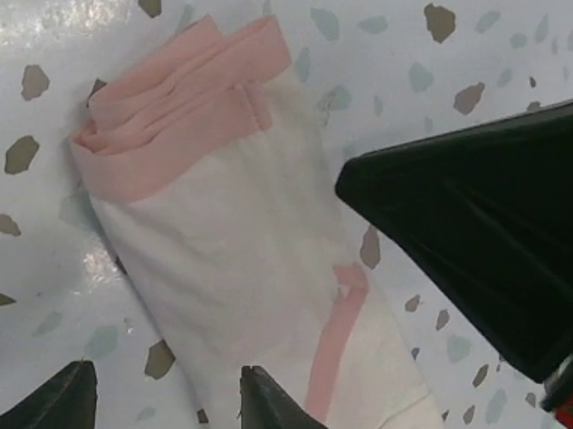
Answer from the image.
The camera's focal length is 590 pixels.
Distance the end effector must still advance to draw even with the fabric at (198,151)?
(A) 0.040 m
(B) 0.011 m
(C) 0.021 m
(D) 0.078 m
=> (D) 0.078 m
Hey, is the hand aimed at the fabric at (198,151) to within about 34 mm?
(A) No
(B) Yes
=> (B) Yes
